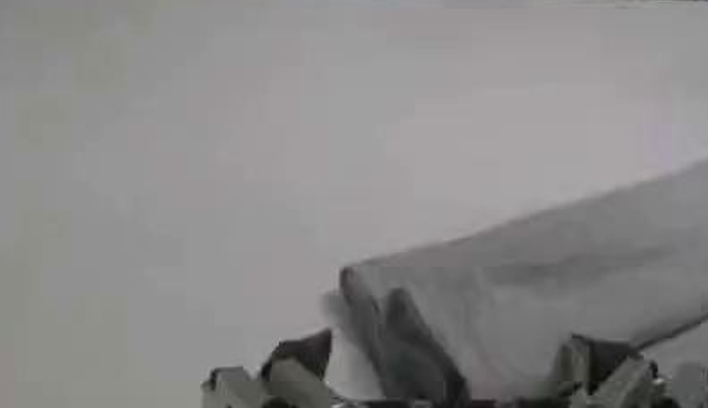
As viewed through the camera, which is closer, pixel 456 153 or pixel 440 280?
pixel 440 280

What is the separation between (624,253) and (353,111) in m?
0.20

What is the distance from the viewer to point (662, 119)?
1.457 ft

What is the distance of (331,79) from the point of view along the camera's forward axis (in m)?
0.44

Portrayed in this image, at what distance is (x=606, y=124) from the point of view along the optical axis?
428 mm

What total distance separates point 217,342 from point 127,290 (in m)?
0.05

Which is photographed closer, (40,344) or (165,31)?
(40,344)

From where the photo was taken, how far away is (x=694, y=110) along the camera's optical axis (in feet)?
1.54

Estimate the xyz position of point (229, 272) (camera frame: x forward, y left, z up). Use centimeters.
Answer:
(27.4, 5.5, -3.1)

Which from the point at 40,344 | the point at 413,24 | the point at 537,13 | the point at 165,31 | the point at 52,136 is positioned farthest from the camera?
the point at 537,13

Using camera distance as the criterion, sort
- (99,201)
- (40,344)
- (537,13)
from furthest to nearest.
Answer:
1. (537,13)
2. (99,201)
3. (40,344)

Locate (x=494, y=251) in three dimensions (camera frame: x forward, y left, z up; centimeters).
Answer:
(28.3, -6.9, -2.3)

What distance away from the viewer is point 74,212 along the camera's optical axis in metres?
0.30

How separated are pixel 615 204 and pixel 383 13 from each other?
1.114 feet

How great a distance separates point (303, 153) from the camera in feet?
1.18

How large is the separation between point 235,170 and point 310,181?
0.138ft

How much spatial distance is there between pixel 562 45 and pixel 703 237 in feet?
1.05

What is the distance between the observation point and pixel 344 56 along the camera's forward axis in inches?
19.07

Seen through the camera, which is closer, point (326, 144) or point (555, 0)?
point (326, 144)

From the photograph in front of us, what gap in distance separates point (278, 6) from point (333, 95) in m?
0.19

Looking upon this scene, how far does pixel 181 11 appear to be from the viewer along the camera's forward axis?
53.0 centimetres

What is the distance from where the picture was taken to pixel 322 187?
1.085 feet

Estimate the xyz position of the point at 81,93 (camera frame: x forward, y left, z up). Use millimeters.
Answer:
(396, 173, 70)
